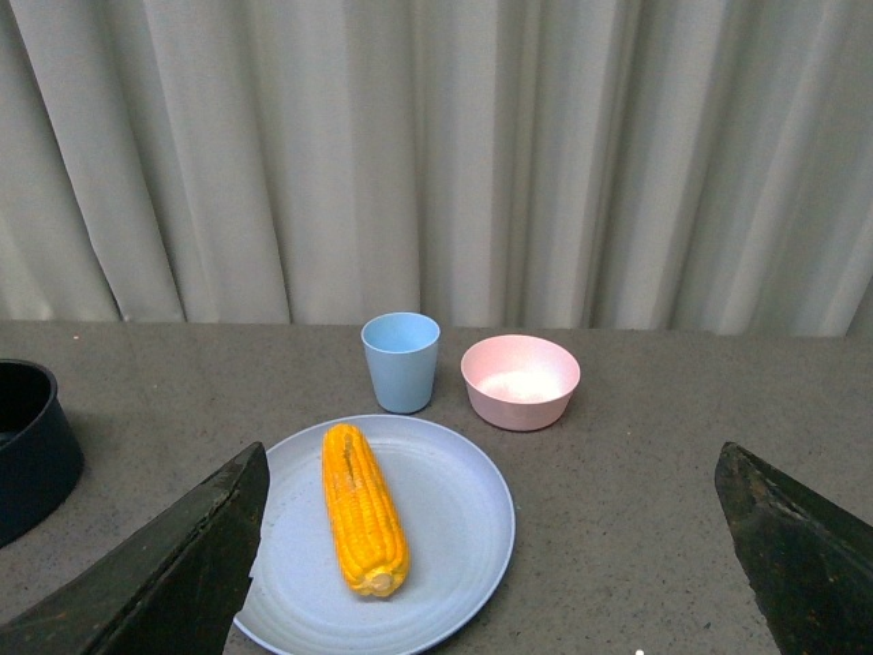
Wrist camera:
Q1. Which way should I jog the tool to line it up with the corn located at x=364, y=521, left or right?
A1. left

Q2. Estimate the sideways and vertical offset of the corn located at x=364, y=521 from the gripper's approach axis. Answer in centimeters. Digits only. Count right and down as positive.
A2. -6, 23

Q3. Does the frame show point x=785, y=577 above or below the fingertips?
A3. below

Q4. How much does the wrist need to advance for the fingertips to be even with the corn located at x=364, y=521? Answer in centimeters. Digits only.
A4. 18

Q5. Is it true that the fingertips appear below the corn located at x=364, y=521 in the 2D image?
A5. no

